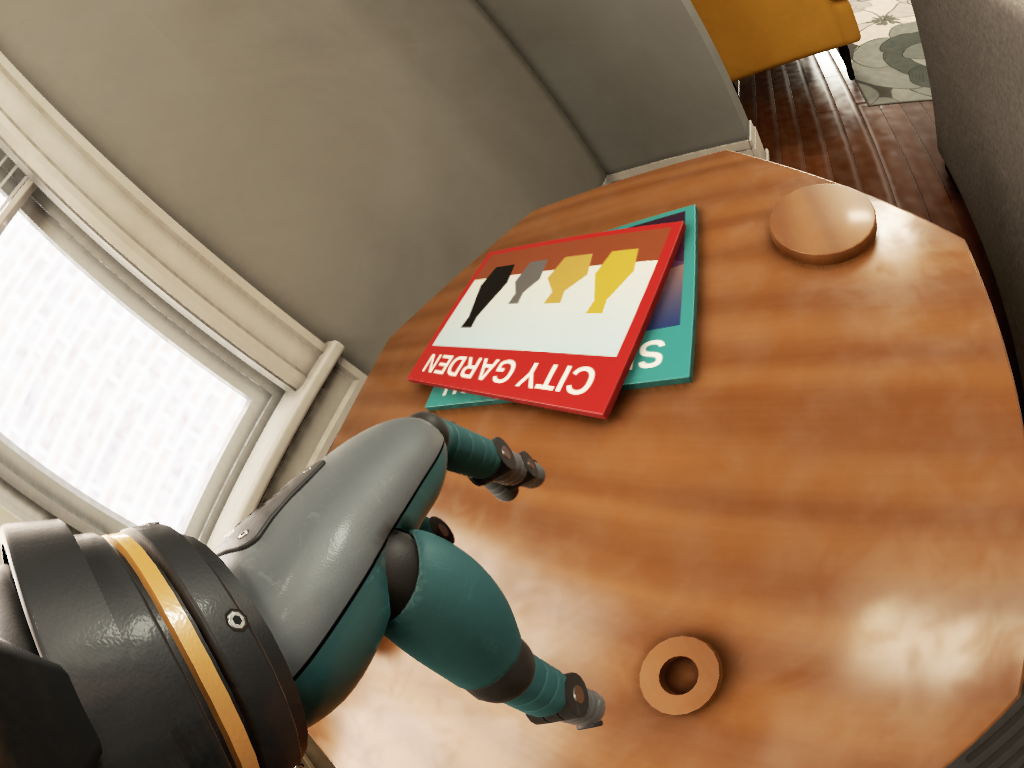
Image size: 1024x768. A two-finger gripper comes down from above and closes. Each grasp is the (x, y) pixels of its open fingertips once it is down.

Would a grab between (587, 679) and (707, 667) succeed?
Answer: No

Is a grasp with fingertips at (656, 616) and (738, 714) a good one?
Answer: Yes

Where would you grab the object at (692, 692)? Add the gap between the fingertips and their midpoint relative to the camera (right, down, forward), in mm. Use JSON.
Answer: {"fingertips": [[680, 731], [684, 617]], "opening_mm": 65, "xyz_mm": [91, 154, 184]}

